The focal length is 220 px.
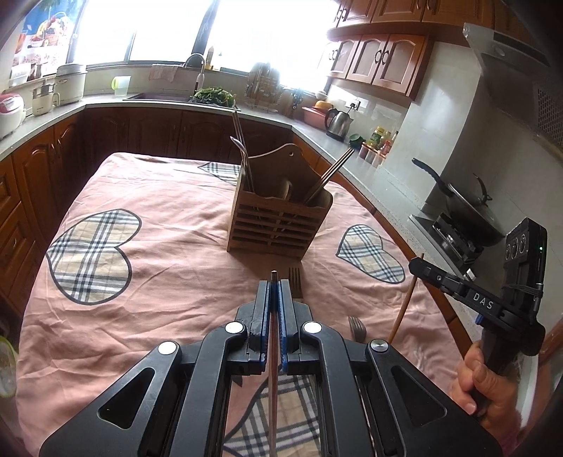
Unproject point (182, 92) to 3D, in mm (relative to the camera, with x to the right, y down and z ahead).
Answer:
(-714, -1118, 1395)

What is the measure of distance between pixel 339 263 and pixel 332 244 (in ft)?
0.203

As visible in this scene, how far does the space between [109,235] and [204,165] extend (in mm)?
365

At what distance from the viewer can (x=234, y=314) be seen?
0.274 metres

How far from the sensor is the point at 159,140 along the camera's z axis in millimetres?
1169

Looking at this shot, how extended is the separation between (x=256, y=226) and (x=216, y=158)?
3.883 feet

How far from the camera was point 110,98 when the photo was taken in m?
0.969

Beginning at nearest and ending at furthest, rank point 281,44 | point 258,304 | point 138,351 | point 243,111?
point 258,304 < point 138,351 < point 243,111 < point 281,44

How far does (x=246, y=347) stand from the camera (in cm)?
7.1

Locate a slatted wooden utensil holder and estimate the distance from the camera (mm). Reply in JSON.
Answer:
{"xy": [278, 225], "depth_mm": 346}

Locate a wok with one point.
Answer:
[468,207]

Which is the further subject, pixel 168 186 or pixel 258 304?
pixel 168 186

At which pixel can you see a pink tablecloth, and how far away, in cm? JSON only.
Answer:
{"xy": [169, 274], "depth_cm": 28.4}

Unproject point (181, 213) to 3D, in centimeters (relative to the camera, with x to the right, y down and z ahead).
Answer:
(-17.4, -3.3, 39.9)

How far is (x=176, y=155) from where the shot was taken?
127.6cm

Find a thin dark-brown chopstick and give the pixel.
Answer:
(272, 352)

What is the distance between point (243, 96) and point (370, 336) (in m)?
1.826

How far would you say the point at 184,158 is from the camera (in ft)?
4.295

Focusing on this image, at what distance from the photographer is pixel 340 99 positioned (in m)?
1.691

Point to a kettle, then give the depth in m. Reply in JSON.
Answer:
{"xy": [338, 120], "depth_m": 1.398}

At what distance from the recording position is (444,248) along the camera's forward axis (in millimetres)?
547

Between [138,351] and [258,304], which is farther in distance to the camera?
[138,351]
